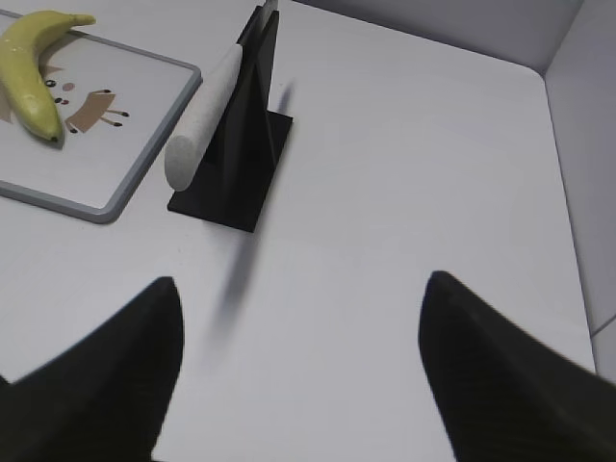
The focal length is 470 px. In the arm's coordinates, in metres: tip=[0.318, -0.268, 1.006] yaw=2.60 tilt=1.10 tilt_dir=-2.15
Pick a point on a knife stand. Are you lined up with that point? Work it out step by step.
Knife stand: pixel (225, 194)
Spot straight below the gripper: below the image
Offset right in the image: about -0.048 m
Offset up in the image: about 0.207 m
Image right, in the arm's axes = (cos(yaw), sin(yaw)) = (cos(2.60), sin(2.60)) = (-0.857, 0.516)
Image up, in the arm's axes = (-sin(yaw), cos(yaw)) = (-0.516, -0.857)
Move = offset right * image right + offset up * image up = -0.048 * (-0.857, 0.516) + 0.207 * (-0.516, -0.857) = (-0.066, -0.202) m
Target = tip + move = (0.318, -0.268) + (-0.066, -0.202) = (0.252, -0.470) m
Distance to move = sqrt((-0.066)^2 + (-0.202)^2) = 0.213 m
Lined up (within 0.02 m)? 0.213 >= 0.02, so no
